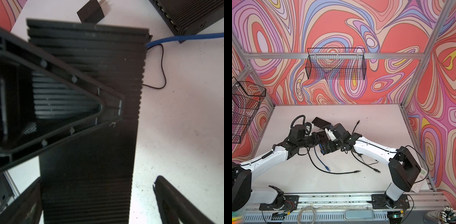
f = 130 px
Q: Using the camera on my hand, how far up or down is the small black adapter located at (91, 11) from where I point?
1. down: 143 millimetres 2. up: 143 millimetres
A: 2
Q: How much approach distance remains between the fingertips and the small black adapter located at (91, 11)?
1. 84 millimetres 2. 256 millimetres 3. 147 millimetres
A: 2
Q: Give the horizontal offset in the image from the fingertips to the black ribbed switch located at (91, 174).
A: left: 4 millimetres
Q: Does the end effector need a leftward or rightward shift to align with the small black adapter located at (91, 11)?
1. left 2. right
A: 1
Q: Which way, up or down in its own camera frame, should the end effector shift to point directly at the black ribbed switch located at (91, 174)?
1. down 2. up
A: 2
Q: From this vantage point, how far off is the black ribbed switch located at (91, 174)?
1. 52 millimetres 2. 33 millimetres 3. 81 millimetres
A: 3
